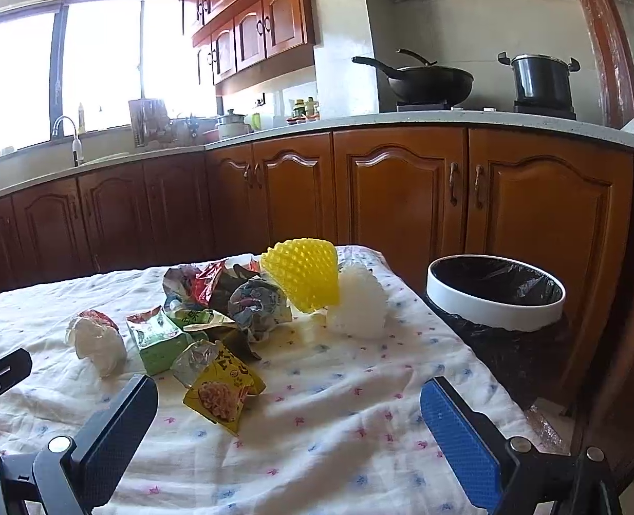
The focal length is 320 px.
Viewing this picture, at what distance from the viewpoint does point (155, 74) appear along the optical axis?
1.830m

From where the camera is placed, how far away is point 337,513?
0.438 feet

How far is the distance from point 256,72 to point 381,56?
91.9 centimetres

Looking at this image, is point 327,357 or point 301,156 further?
point 301,156

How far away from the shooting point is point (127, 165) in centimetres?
132.2

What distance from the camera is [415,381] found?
24.0 cm

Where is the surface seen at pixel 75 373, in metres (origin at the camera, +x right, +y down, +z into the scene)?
(-0.255, 0.119, 0.248)

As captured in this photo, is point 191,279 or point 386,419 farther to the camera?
point 191,279

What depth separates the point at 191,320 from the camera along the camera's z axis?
0.316 meters

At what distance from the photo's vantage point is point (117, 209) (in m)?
1.328

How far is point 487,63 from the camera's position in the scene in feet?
3.279

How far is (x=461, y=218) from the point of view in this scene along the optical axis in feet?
2.577

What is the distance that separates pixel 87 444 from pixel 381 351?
272 millimetres

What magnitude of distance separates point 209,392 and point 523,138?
801 mm

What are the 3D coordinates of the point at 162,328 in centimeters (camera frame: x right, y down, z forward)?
(-15.7, 7.0, 28.9)

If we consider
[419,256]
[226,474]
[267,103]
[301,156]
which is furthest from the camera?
[267,103]

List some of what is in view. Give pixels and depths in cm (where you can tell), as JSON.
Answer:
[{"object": "yellow foam net", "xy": [303, 274]}, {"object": "white foam net", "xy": [357, 302]}, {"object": "yellow snack packet", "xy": [224, 389], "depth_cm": 20.2}]

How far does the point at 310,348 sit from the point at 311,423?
0.100 metres
